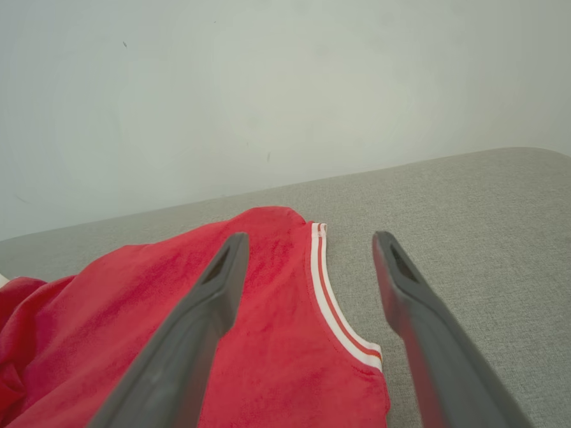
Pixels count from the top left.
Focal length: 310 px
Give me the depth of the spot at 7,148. Looks like 64.4 centimetres.
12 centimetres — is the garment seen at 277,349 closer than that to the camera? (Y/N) N
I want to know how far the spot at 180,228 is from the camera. Its depth is about 40.9 centimetres.
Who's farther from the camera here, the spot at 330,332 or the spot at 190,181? I'd go with the spot at 190,181.
